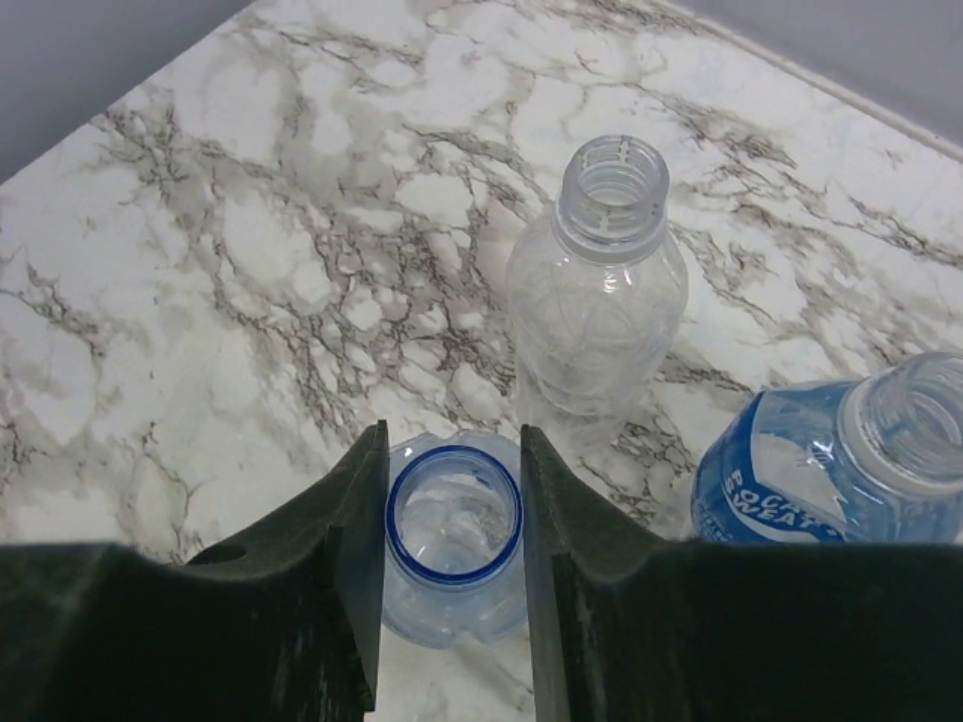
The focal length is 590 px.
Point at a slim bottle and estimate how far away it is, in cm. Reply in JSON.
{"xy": [596, 279], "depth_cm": 17.3}
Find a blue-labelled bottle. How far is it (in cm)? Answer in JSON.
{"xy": [840, 459], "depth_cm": 15.2}
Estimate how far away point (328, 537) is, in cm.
8.6
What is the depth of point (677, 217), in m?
0.392
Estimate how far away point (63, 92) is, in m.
0.466
